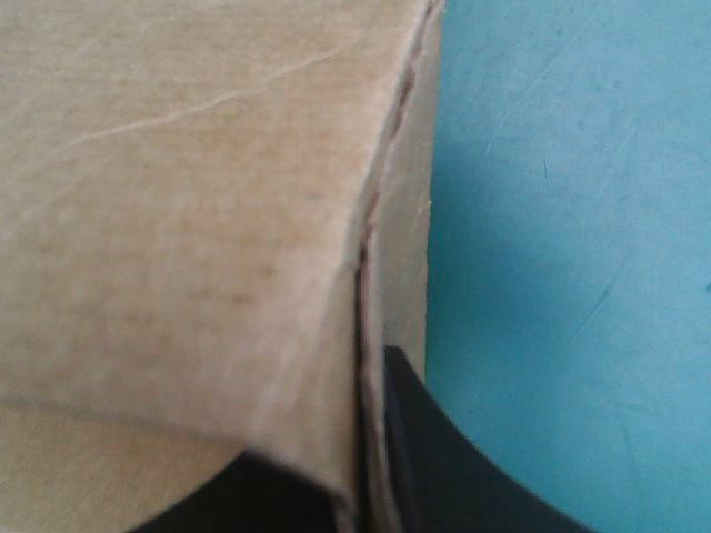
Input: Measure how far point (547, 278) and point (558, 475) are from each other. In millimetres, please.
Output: About 83 millimetres
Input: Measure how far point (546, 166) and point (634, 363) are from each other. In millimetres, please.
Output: About 88 millimetres
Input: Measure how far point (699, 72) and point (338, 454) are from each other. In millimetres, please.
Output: About 214 millimetres
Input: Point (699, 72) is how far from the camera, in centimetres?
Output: About 21.4 centimetres
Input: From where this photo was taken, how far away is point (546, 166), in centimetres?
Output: About 23.0 centimetres
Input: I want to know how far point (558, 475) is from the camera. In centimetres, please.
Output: About 23.3 centimetres
